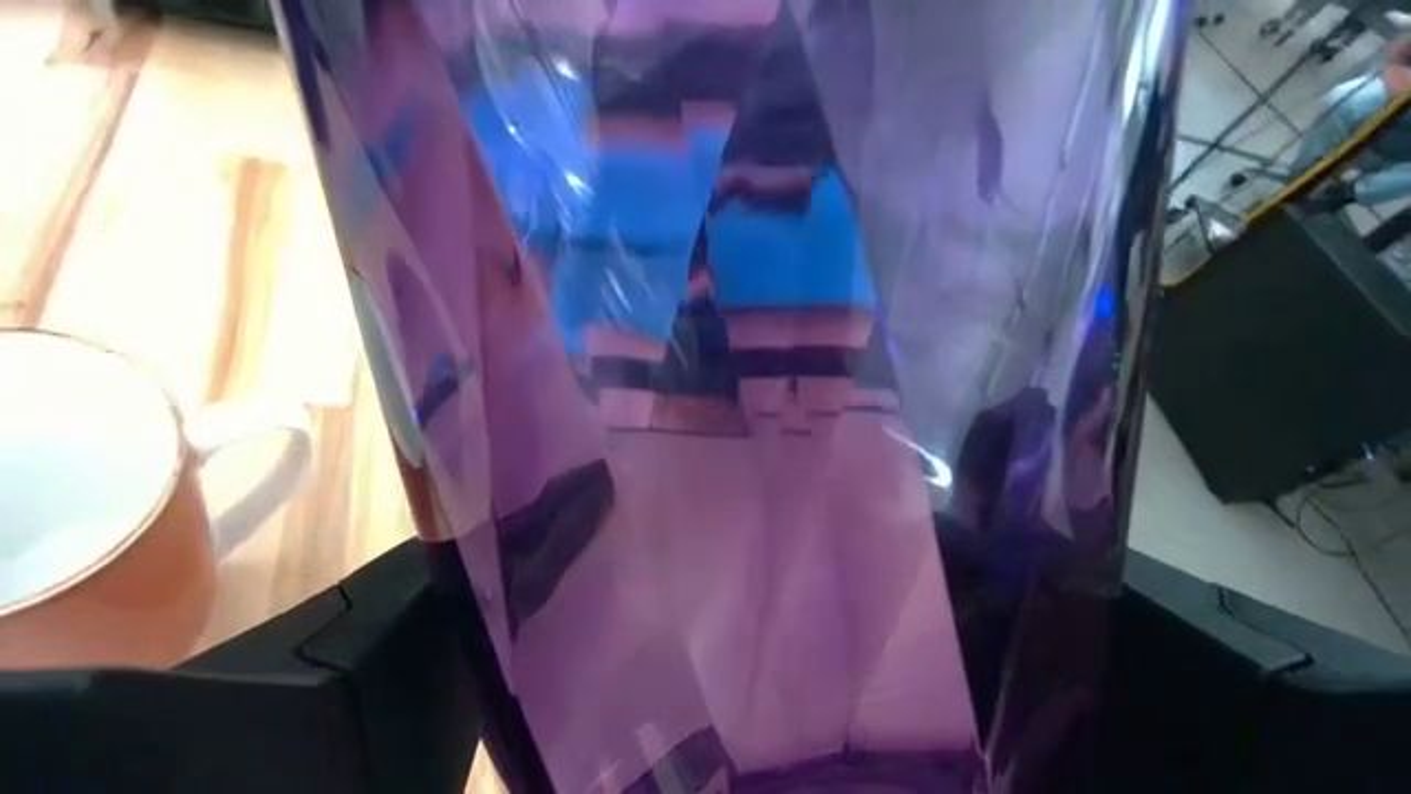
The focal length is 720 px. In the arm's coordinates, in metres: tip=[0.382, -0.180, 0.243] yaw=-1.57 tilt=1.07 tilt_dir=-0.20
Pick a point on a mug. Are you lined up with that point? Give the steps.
Mug: at (115, 541)
Spot straight below the gripper: (772, 524)
Offset right in the image ≈ -0.136 m
Offset up in the image ≈ 0.038 m (measured in the arm's xy plane; from this camera angle, the point appears below the landing spot)
Image right, in the arm's axes = (cos(yaw), sin(yaw)) = (cos(-1.57), sin(-1.57)) = (0.001, -1.000)
Image up, in the arm's axes = (-sin(yaw), cos(yaw)) = (1.000, 0.001)
Move = offset right × image right + offset up × image up = -0.136 × (0.001, -1.000) + 0.038 × (1.000, 0.001) = (0.038, 0.136) m
Goal = tip + move = (0.382, -0.180) + (0.038, 0.136) = (0.420, -0.044) m
Distance to move = √(0.038² + 0.136²) = 0.141 m
Lined up (within 0.02 m)? 0.141 ≥ 0.02, so no
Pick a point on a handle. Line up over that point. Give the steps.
Handle: at (223, 422)
Spot straight below the gripper: (772, 524)
Offset right in the image ≈ -0.130 m
Offset up in the image ≈ 0.089 m
Image right, in the arm's axes = (cos(yaw), sin(yaw)) = (cos(-1.57), sin(-1.57)) = (0.001, -1.000)
Image up, in the arm's axes = (-sin(yaw), cos(yaw)) = (1.000, 0.001)
Move = offset right × image right + offset up × image up = -0.130 × (0.001, -1.000) + 0.089 × (1.000, 0.001) = (0.089, 0.130) m
Goal = tip + move = (0.382, -0.180) + (0.089, 0.130) = (0.471, -0.050) m
Distance to move = √(0.089² + 0.130²) = 0.158 m
Lined up before moving (within 0.02 m)? 0.158 ≥ 0.02, so no
